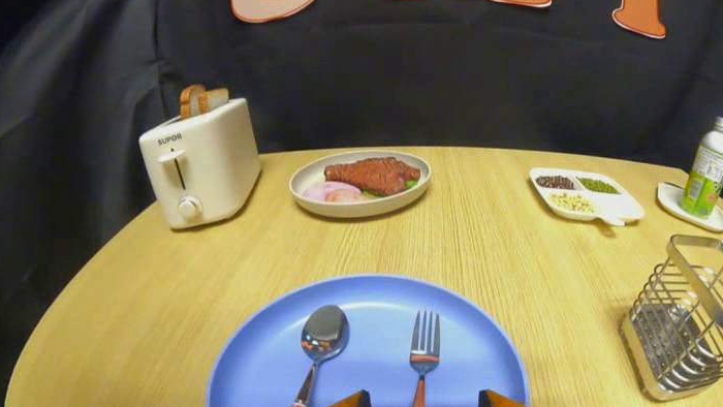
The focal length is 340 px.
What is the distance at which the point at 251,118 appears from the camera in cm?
83.5

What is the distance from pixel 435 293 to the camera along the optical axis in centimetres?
24.4

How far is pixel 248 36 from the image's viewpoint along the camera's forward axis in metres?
0.725

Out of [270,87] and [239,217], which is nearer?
[239,217]

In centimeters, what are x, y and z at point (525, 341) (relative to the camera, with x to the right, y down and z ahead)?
(11.8, 11.4, 20.7)

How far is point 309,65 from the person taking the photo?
73.0cm

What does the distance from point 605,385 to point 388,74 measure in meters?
0.724

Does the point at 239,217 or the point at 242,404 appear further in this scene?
the point at 239,217

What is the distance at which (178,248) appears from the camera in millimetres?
398

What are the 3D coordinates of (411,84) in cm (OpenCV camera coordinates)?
(9.5, -30.1, 69.3)

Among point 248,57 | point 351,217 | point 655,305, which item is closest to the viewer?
point 655,305

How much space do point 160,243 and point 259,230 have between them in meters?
0.160

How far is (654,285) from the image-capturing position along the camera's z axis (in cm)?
15.9

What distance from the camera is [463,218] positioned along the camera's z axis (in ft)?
1.282

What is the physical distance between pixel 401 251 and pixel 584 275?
18.7cm

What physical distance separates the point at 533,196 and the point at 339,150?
1.307 feet

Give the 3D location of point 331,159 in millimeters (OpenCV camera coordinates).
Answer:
(-51, -83, 549)

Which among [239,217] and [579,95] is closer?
[239,217]

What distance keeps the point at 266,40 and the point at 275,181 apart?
0.452 meters

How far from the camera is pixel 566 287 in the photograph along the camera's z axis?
25.4cm

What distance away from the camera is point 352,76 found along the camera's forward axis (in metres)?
0.718

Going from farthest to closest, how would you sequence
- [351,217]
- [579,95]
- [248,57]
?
[248,57], [579,95], [351,217]

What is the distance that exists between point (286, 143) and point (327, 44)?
11.68 inches
